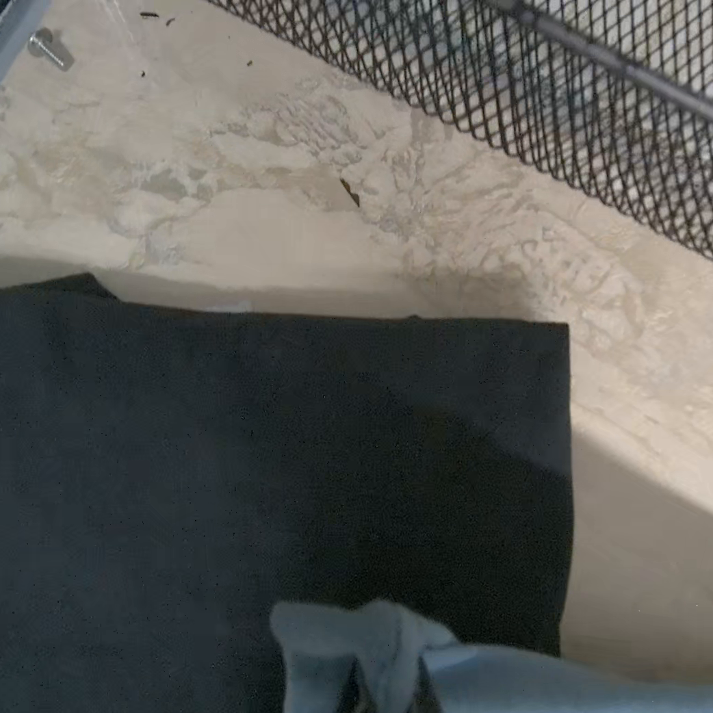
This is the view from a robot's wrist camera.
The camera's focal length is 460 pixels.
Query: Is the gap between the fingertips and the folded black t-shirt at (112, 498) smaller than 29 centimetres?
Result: yes
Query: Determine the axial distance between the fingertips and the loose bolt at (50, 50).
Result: 19.7 centimetres
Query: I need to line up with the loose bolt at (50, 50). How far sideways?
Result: left: 15.2 centimetres
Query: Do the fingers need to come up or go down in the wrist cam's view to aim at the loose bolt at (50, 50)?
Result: up
